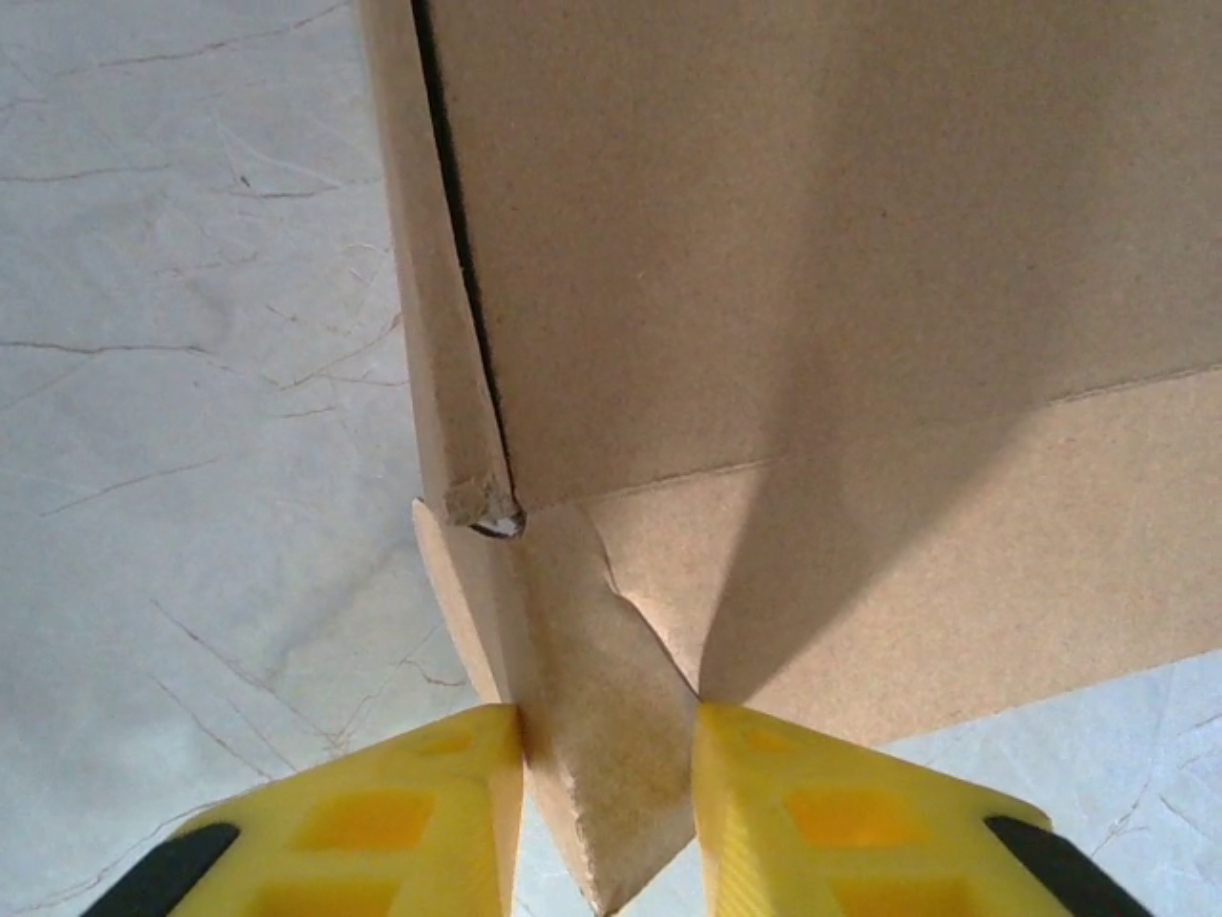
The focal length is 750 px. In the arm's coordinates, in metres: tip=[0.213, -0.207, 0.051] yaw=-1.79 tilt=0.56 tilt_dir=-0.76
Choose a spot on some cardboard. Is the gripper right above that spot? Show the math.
Cardboard: pixel (812, 310)
Where the gripper would land: (606, 744)
Offset right in the picture ≈ 0.016 m
Offset up in the picture ≈ 0.051 m
Picture right, in the arm's axes = (cos(yaw), sin(yaw)) = (cos(-1.79), sin(-1.79)) = (-0.217, -0.976)
Picture up, in the arm's axes = (-sin(yaw), cos(yaw)) = (0.976, -0.217)
Move = offset right * picture right + offset up * picture up = 0.016 * (-0.217, -0.976) + 0.051 * (0.976, -0.217) = (0.046, -0.027) m
Goal = tip + move = (0.213, -0.207) + (0.046, -0.027) = (0.259, -0.234) m
Length of the move = sqrt(0.046^2 + (-0.027)^2) = 0.053 m
Lined up (within 0.02 m)? 0.053 >= 0.02, so no
